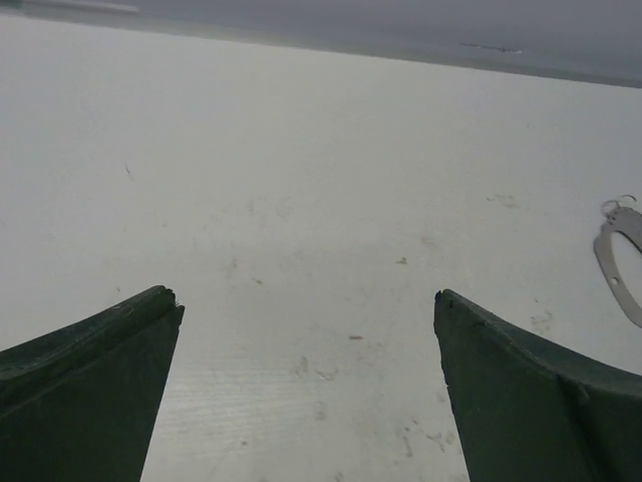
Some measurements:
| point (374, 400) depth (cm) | 36 |
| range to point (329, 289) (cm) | 40 |
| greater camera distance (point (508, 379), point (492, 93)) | point (492, 93) |
